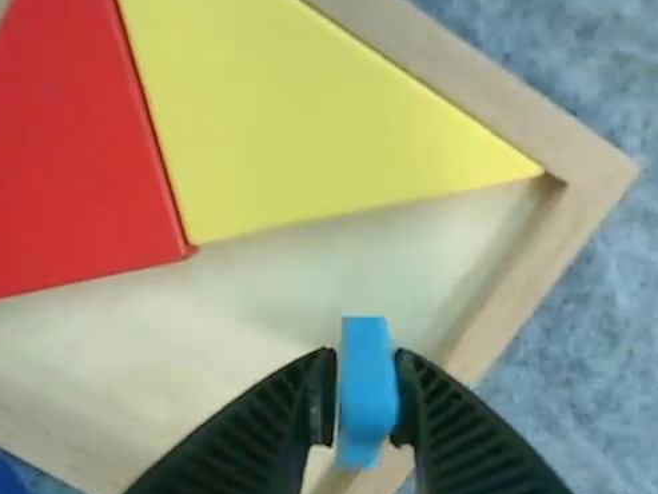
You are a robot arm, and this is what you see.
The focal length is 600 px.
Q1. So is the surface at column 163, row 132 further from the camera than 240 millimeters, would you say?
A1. no

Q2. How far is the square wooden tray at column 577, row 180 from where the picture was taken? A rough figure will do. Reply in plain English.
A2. I'd say 109 millimeters.

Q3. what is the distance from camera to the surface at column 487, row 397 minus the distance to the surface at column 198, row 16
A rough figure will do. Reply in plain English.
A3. The surface at column 487, row 397 is 21 millimeters farther back.

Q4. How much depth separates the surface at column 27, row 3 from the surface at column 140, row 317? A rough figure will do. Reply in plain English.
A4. Estimated 21 millimeters.

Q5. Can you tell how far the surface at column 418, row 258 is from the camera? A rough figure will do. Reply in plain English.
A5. 122 millimeters, roughly.

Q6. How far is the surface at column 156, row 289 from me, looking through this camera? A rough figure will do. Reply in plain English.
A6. Its depth is about 129 millimeters.

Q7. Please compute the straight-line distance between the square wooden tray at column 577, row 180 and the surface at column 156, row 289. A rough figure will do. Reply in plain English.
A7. That's roughly 87 millimeters.

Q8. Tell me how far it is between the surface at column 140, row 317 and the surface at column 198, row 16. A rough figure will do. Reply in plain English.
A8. Roughly 62 millimeters in a straight line.

